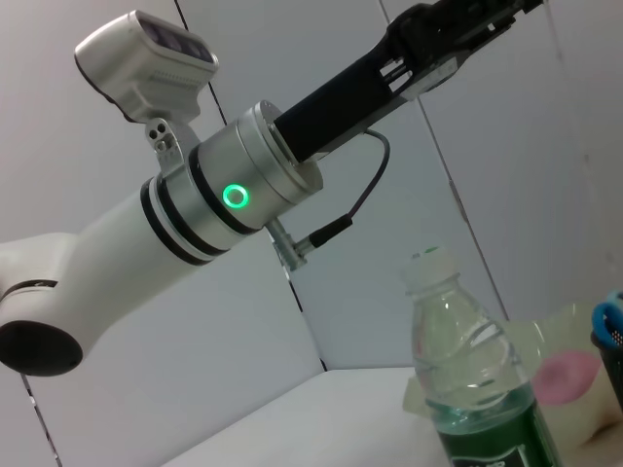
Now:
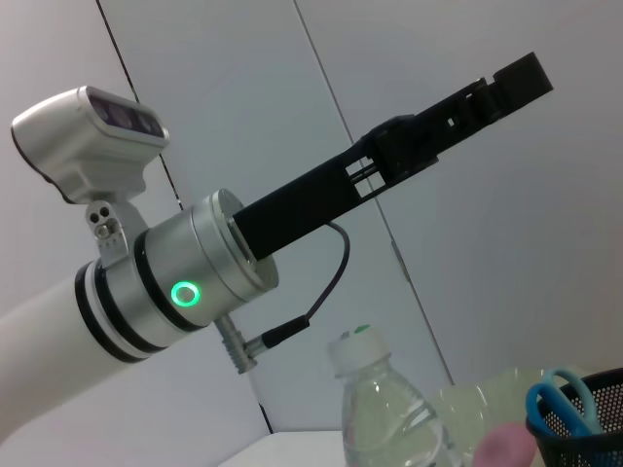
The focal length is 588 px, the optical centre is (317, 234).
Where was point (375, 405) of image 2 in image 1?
[444, 319]
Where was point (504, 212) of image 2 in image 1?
[568, 148]
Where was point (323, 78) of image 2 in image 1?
[383, 16]
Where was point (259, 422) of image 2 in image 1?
[314, 360]
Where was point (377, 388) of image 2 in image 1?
[446, 305]
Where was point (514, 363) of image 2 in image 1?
[572, 299]
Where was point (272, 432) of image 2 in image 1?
[327, 370]
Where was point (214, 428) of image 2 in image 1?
[272, 364]
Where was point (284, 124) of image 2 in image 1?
[342, 65]
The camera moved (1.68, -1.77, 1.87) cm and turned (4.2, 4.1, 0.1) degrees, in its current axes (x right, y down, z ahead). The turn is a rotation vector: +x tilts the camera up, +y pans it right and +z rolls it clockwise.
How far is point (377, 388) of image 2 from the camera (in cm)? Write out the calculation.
Same point in image 1: (446, 305)
Lens distortion: small
Corrected for the turn = (446, 305) rotated by (-4.2, -4.1, -0.1) degrees = (404, 348)
Parallax in y = 348 − 388 = -40 px
Pixels from centre = 348 − 234 = 114 px
Depth = (focal length × move down − pixels from centre × move ahead) ÷ parallax = (588 × (-1.77) − 114 × 1.87) ÷ (-40) = (-1040.76 − 213.18) ÷ (-40) = -1253.94 ÷ (-40) = 31.3 cm
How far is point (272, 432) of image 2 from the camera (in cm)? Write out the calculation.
Same point in image 1: (327, 370)
Lens distortion: small
Corrected for the turn = (327, 370) rotated by (-4.2, -4.1, -0.1) degrees = (285, 417)
Parallax in y = 417 − 432 = -15 px
Pixels from centre = 417 − 234 = 183 px
Depth = (focal length × move down − pixels from centre × move ahead) ÷ parallax = (588 × (-1.77) − 183 × 1.87) ÷ (-15) = (-1040.76 − 342.21) ÷ (-15) = -1382.97 ÷ (-15) = 92.2 cm
